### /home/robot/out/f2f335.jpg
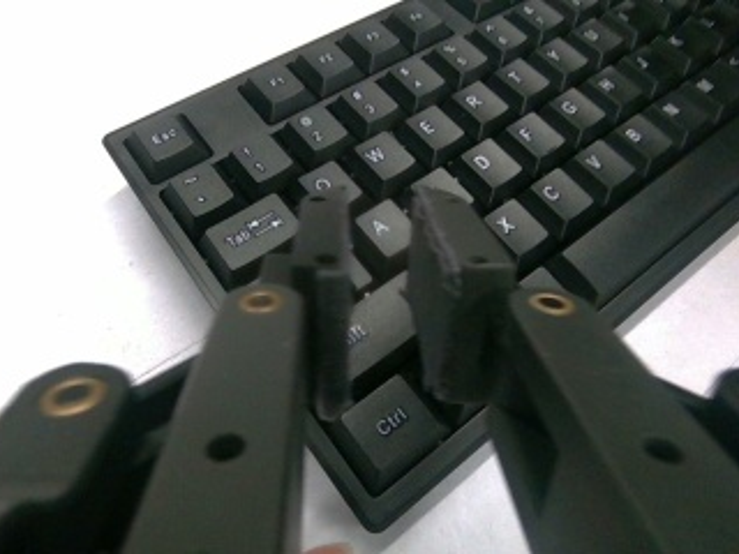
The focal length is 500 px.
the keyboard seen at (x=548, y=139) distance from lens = 149 millimeters
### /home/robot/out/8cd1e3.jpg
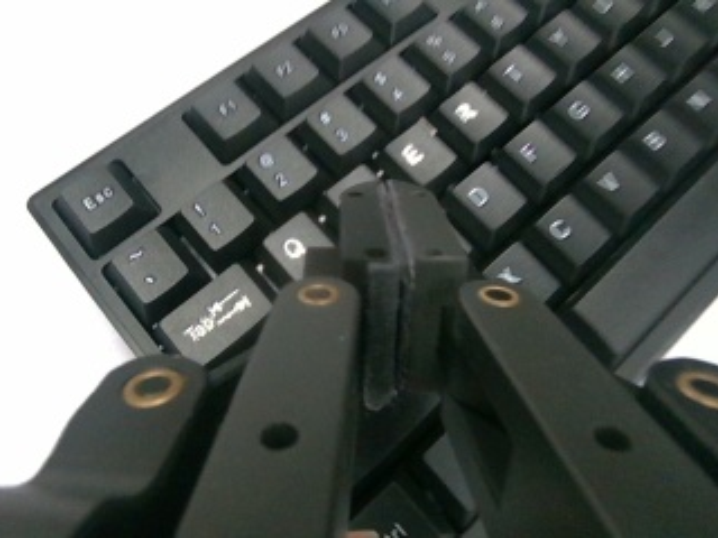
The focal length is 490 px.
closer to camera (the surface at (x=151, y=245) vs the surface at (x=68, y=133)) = the surface at (x=151, y=245)
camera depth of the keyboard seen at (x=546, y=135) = 123 millimeters
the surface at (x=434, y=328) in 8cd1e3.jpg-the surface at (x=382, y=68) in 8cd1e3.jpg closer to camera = the surface at (x=434, y=328) in 8cd1e3.jpg
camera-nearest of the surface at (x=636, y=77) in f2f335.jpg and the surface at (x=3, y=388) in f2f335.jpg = the surface at (x=3, y=388) in f2f335.jpg
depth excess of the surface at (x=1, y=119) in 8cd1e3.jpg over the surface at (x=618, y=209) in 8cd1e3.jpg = 21 millimeters
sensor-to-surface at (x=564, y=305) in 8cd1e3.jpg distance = 115 millimeters
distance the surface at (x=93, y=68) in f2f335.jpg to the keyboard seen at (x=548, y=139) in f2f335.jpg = 157 millimeters
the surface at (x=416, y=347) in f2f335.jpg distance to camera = 119 millimeters
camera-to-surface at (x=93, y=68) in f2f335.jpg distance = 174 millimeters
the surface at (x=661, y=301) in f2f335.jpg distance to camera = 150 millimeters
